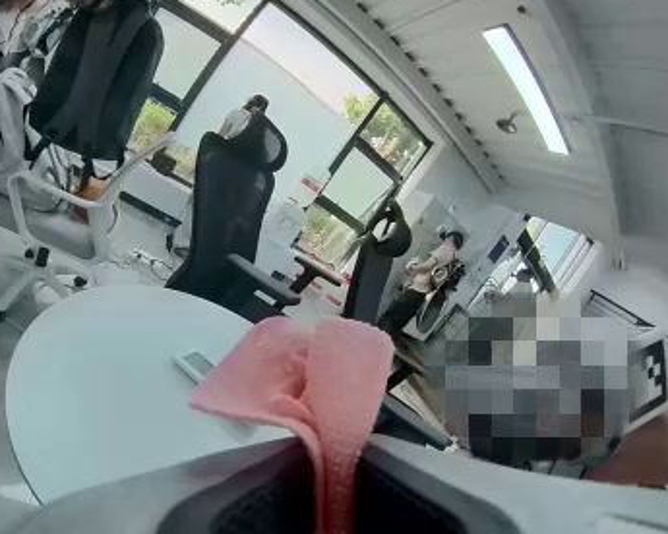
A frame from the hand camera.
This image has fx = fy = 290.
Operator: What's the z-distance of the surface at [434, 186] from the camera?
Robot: about 3.63 meters
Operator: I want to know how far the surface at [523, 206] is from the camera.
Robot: about 3.55 meters
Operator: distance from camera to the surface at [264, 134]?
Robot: about 1.05 meters
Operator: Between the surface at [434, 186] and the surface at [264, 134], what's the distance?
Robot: about 3.06 meters
